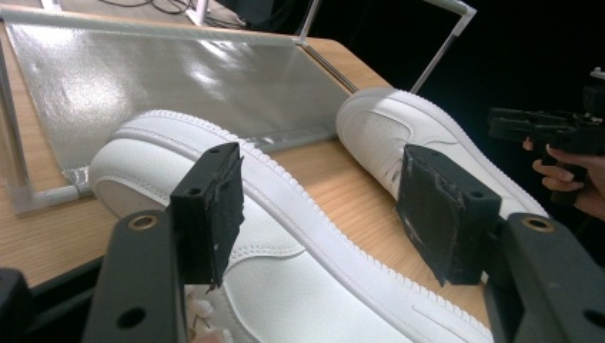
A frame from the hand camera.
Operator: Give me the depth of point <159, 52>. Round it.
Robot: 40 cm, roughly.
Operator: how far between point <23, 216> and point <129, 35>
Round it.
Robot: 28 cm or so.
Operator: In this image, which is closer: point <530, 202> or point <492, 267>?
Robot: I'd say point <492, 267>.
Operator: Depth to point <337, 102>, please. Round it.
Robot: I'd say 51 cm.
Operator: Estimate depth: point <129, 35>. Round it.
Robot: Around 39 cm.
Operator: How far back from the lens is point <23, 216>? Round it.
Robot: Maybe 20 cm.
Operator: Find the distance between point <300, 70> and point <337, 102>. Round it.
Robot: Close to 9 cm.
